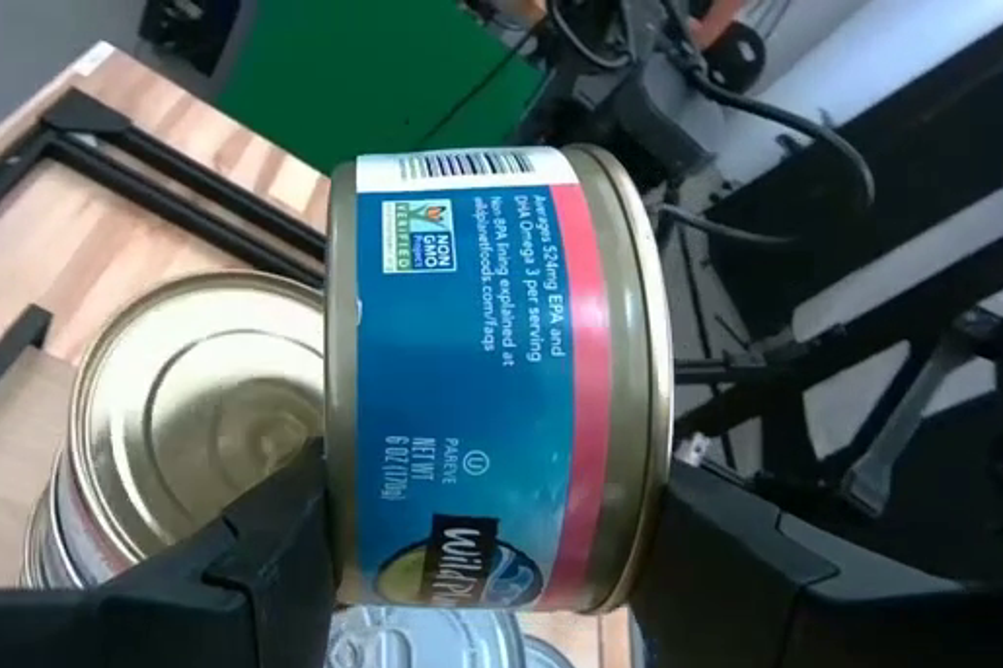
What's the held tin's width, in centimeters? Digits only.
5
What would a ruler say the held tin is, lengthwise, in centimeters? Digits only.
7
